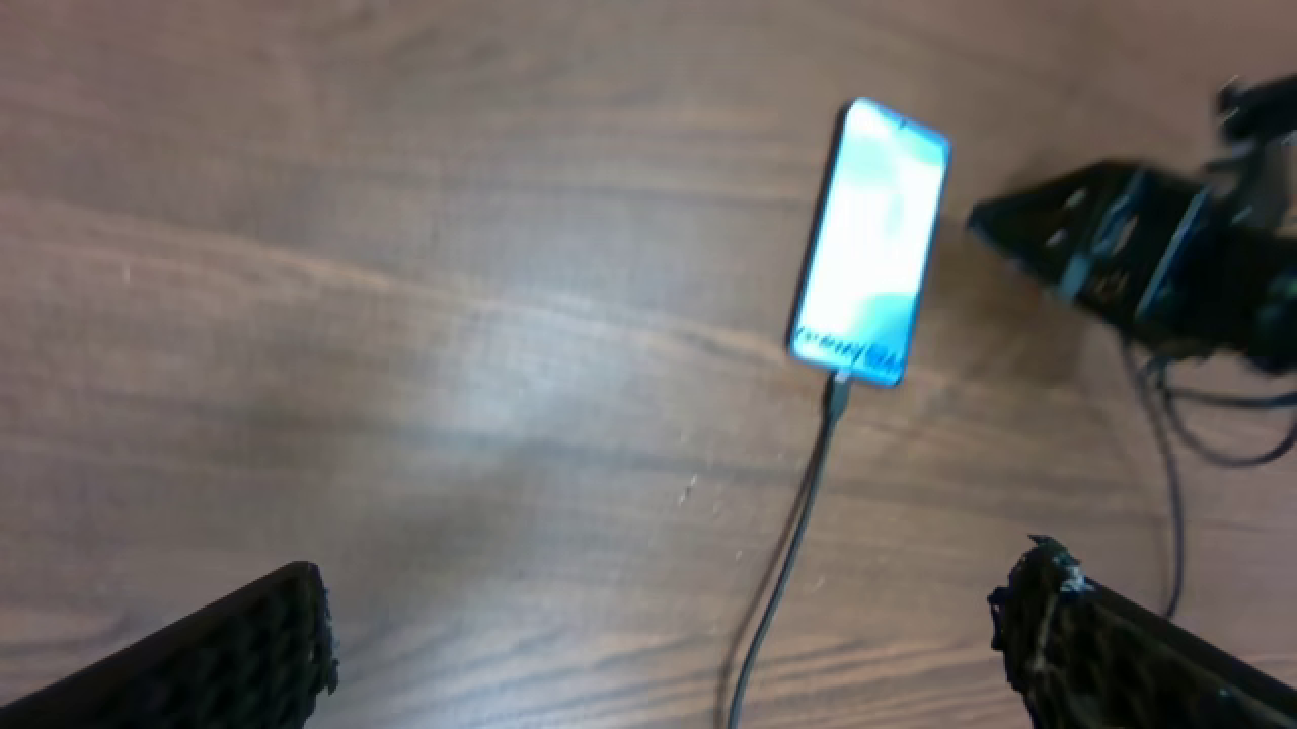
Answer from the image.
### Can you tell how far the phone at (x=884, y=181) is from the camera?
39 cm

